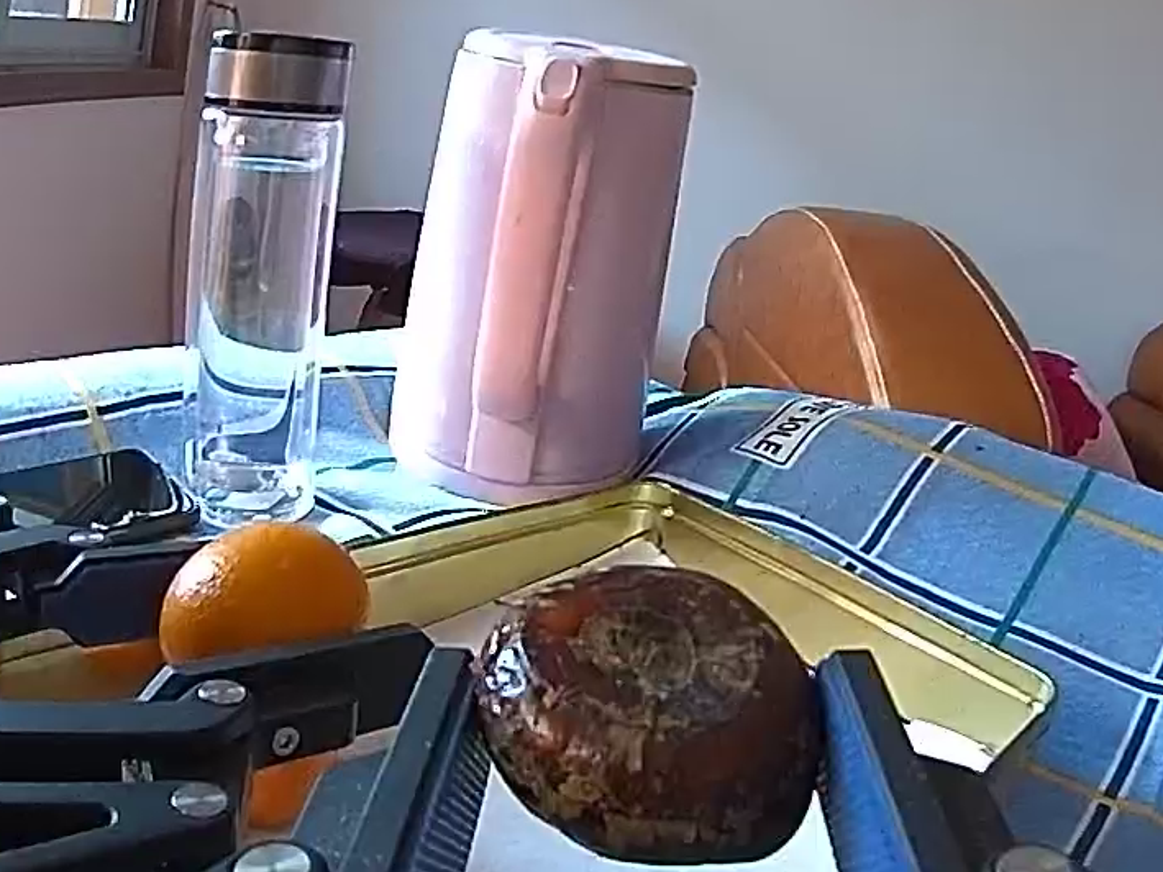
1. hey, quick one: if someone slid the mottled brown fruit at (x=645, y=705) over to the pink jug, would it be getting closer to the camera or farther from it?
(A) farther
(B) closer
A
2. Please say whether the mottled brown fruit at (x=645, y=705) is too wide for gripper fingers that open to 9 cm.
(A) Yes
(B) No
B
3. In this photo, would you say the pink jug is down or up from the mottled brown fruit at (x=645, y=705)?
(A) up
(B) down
A
